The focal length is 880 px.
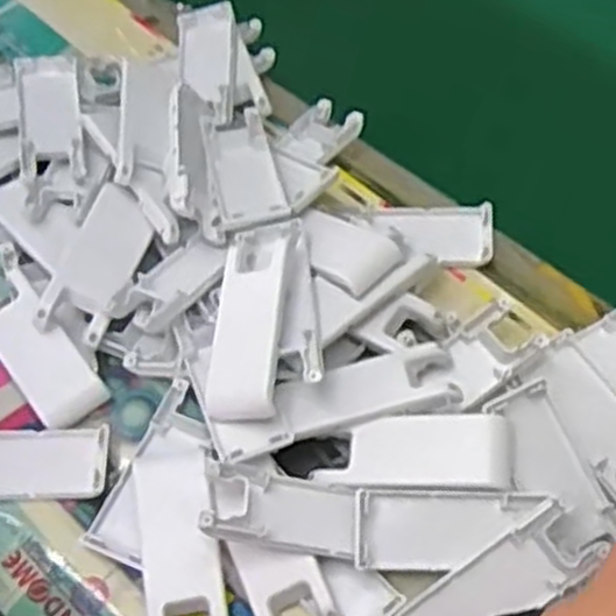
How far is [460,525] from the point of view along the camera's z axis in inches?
16.90

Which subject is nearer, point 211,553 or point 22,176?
point 211,553

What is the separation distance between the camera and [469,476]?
0.434 meters

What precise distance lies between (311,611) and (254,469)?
76 millimetres

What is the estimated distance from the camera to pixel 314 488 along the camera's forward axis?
0.444 meters

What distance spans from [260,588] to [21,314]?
0.216 m

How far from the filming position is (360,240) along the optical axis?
1.659 ft

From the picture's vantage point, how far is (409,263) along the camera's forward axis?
49.6 centimetres

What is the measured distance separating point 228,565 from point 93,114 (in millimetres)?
300

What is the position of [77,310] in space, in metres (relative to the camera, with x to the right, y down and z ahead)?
(-0.131, 0.002, 0.508)

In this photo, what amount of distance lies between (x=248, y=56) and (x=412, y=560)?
35.9cm

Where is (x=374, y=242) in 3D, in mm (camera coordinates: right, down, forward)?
(38, -36, 503)

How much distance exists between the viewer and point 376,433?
1.488 ft

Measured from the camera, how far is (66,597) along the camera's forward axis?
0.431m

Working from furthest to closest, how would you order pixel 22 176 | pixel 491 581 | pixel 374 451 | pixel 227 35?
1. pixel 227 35
2. pixel 22 176
3. pixel 374 451
4. pixel 491 581

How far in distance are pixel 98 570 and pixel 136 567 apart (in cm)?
2.1

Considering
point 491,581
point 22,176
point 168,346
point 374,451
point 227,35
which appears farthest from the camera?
point 227,35

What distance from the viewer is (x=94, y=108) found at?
0.592 meters

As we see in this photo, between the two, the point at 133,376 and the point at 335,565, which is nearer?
the point at 335,565

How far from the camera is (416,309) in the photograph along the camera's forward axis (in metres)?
0.498

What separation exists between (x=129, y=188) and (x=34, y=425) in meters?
0.150

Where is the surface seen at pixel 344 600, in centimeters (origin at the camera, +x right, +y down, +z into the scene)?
(1.8, 14.7, 43.2)

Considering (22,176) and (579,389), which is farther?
(22,176)
